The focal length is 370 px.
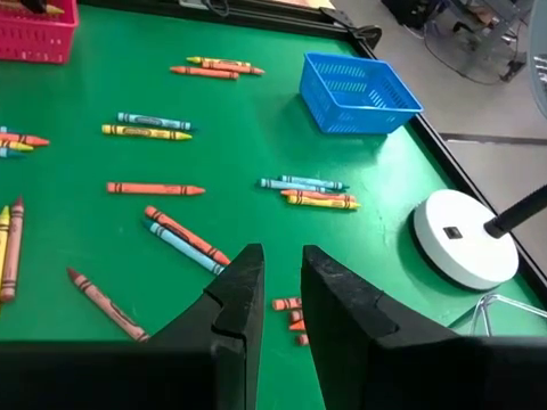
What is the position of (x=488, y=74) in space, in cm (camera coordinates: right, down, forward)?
(187.6, -114.3, 331.4)

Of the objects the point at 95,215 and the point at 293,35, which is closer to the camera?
the point at 95,215

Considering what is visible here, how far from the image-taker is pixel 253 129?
0.459 metres

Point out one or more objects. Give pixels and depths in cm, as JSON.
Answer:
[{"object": "blue basket", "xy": [361, 92], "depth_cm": 59.2}]

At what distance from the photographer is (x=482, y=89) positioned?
122.28 inches

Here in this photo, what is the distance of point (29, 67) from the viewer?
0.389 meters

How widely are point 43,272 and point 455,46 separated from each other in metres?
3.932

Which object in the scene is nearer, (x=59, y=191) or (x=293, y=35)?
(x=59, y=191)

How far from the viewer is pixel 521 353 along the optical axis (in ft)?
0.121

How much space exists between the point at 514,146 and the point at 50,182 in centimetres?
306.8

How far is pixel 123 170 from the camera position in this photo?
13.92 inches

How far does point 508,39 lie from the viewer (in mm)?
3284

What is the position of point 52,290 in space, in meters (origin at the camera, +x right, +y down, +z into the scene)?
(-0.165, 0.064, 0.267)

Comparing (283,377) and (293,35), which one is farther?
(293,35)

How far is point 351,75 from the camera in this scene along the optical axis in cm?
56.3

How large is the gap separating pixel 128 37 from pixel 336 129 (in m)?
0.306

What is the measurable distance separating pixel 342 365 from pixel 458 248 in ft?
1.261

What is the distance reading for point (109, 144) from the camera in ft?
1.202
